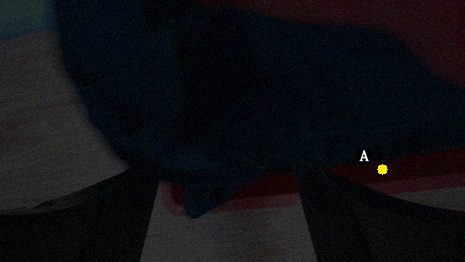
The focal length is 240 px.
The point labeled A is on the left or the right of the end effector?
right
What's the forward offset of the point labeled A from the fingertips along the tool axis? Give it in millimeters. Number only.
45
